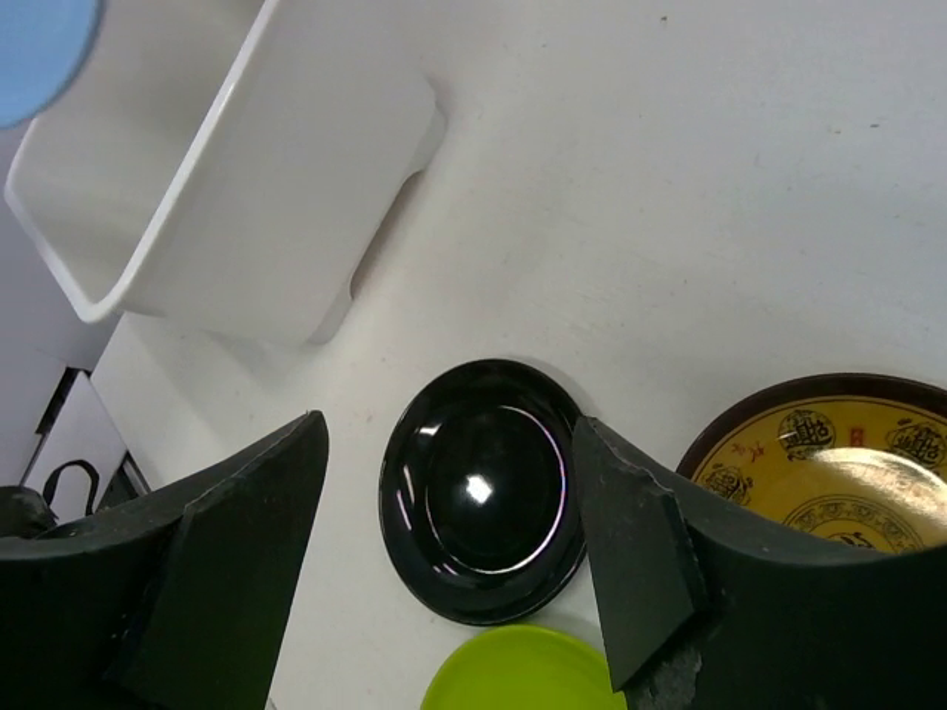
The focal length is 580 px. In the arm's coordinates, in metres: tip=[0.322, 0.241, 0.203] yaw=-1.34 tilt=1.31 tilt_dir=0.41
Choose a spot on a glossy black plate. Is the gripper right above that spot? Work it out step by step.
Glossy black plate: at (481, 488)
Spot straight below the gripper: (662, 506)
Gap right in the image ~ -0.105 m
Gap up in the image ~ 0.017 m
Image right, in the arm's axes = (cos(yaw), sin(yaw)) = (cos(-1.34), sin(-1.34)) = (0.229, -0.973)
Image up, in the arm's axes = (-sin(yaw), cos(yaw)) = (0.973, 0.229)
Move = gap right * image right + gap up * image up = -0.105 * (0.229, -0.973) + 0.017 * (0.973, 0.229) = (-0.008, 0.106) m
New position = tip + move = (0.322, 0.241) + (-0.008, 0.106) = (0.314, 0.347) m
Distance to move = sqrt((-0.008)**2 + 0.106**2) = 0.106 m
Lined up (within 0.02 m)? 0.106 >= 0.02, so no
